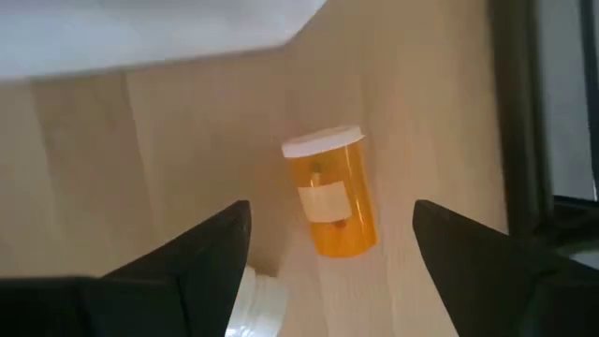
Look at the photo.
[INFO] the orange bottle @ [323, 153] distance along gripper axis: 5.8 cm
[INFO] the orange bottle @ [323, 153] up/down from approach axis (gripper frame): Up by 0.7 cm
